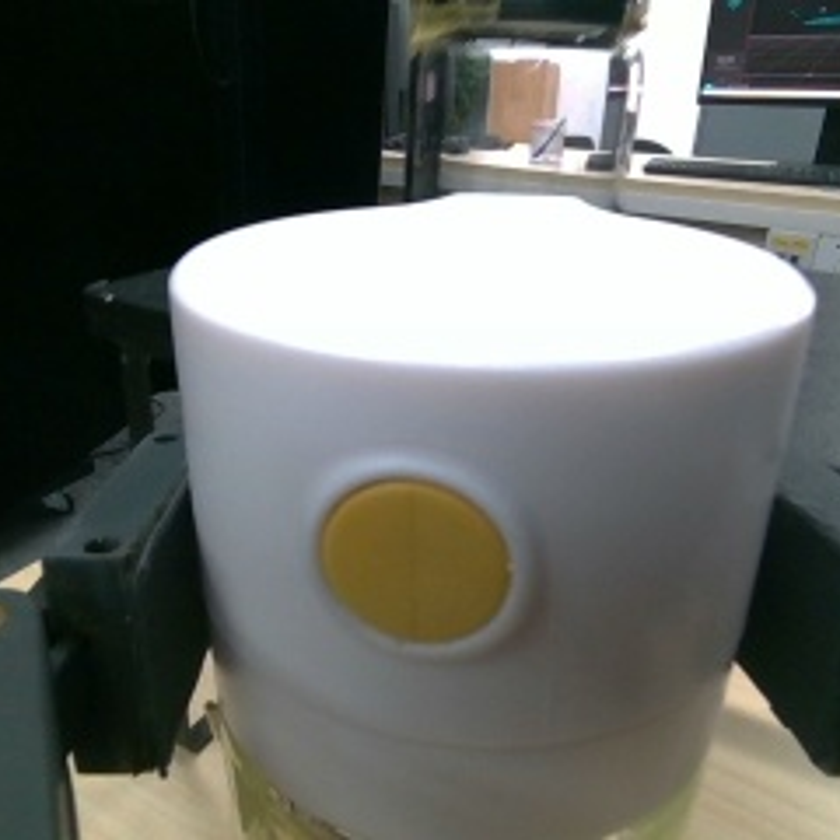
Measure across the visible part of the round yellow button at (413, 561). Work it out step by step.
True size ≈ 1.2 cm
Edge pixels: (320, 561), (509, 561)
Size in pixels = 509 - 320 = 189 px
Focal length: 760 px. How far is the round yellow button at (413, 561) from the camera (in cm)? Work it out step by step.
Distance = focal length × true size / size in pixels = 760 × 1.2 / 189 = 4.8 cm
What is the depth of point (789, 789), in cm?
33.9
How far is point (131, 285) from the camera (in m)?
0.275
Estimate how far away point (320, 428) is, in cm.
4.7
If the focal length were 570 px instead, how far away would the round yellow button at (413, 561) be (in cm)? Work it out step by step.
Distance = focal length × true size / size in pixels = 570 × 1.2 / 189 = 3.6 cm
